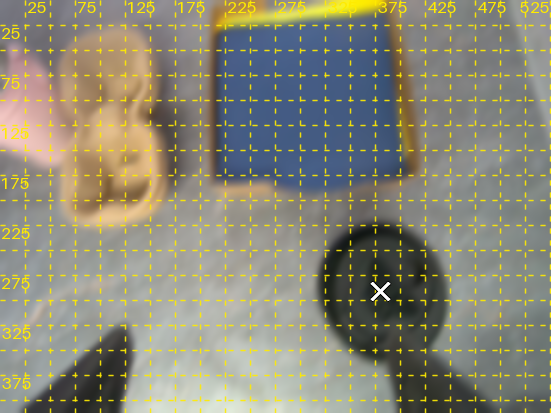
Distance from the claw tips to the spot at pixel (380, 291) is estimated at 12.6 cm.
